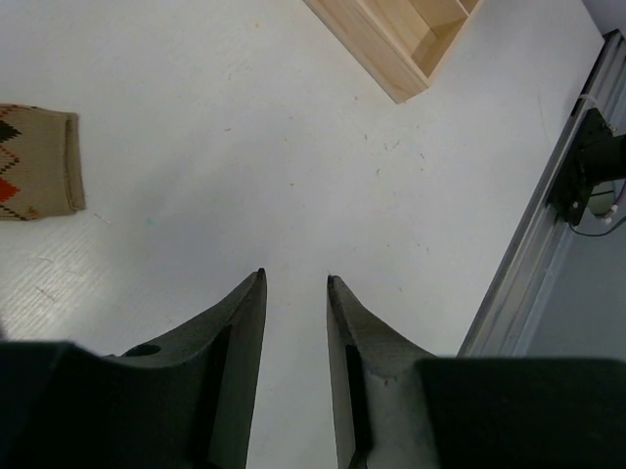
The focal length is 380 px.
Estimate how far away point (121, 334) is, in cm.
28.7
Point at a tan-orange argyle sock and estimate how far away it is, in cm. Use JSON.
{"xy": [34, 162], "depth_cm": 25.9}
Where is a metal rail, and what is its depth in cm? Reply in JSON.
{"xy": [536, 229], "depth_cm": 52.9}
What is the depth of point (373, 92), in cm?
41.1
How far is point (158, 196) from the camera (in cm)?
30.5
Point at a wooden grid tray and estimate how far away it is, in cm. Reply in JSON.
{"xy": [391, 39], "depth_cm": 35.6}
